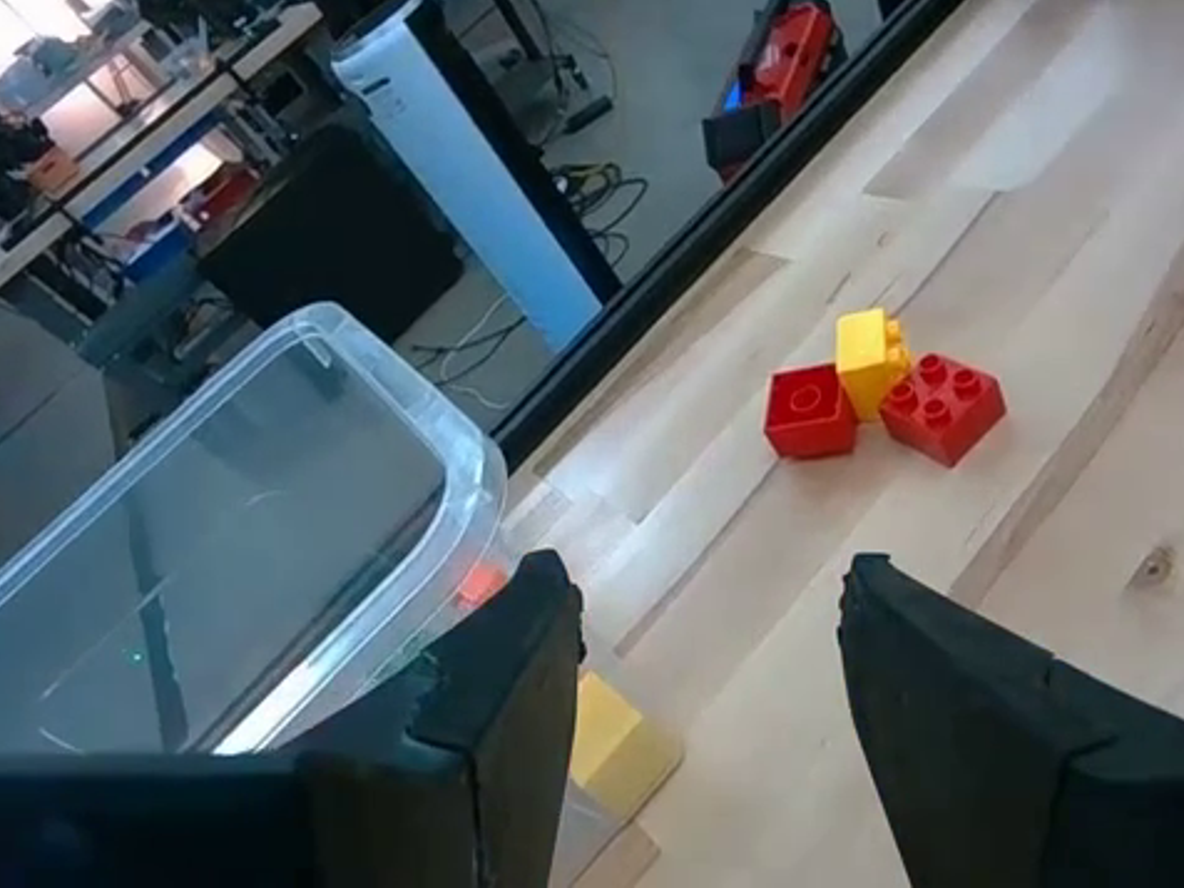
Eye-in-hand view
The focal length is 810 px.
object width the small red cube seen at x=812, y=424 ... 3.5 centimetres
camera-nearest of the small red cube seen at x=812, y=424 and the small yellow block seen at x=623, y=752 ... the small yellow block
